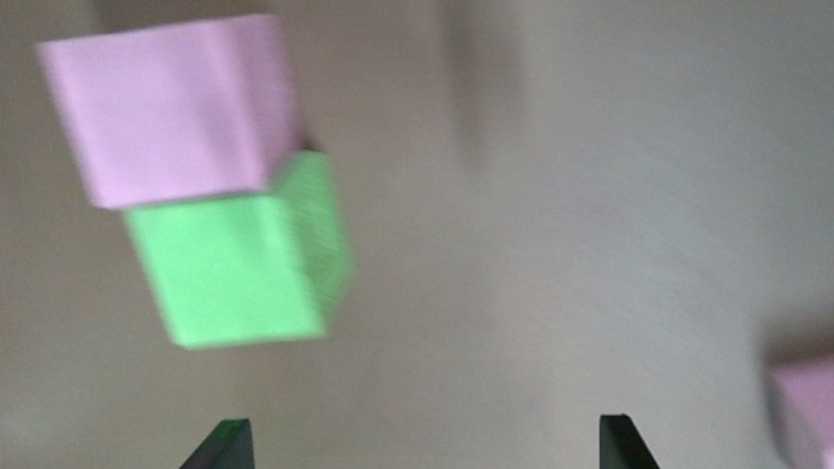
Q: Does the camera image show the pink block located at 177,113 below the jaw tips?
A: no
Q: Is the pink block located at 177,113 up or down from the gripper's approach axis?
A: up
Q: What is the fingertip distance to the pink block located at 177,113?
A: about 5 inches
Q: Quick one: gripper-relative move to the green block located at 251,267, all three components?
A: 3 inches to the left / 1 inch up / 2 inches forward
